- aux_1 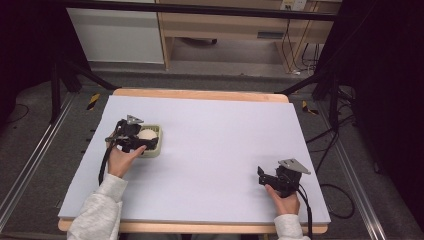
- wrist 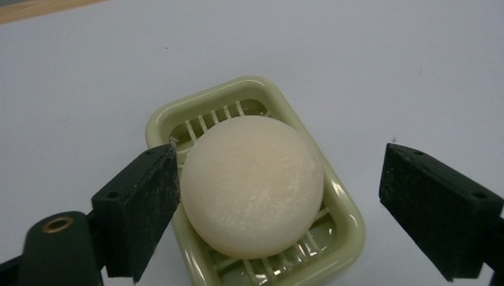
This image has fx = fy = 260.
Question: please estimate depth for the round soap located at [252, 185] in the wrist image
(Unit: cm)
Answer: about 11.1cm

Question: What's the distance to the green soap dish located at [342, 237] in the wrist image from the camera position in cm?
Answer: about 12.4cm

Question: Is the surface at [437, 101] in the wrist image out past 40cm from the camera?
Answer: nope

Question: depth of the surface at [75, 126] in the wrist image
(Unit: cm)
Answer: about 18.8cm

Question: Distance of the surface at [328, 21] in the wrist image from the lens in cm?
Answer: about 24.0cm

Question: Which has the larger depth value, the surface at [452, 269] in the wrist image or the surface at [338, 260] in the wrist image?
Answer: the surface at [338, 260] in the wrist image

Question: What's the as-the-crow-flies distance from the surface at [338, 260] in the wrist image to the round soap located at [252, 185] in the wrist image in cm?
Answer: about 5.3cm

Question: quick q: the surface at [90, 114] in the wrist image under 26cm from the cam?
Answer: yep

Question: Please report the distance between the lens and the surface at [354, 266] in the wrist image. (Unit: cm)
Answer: about 14.4cm

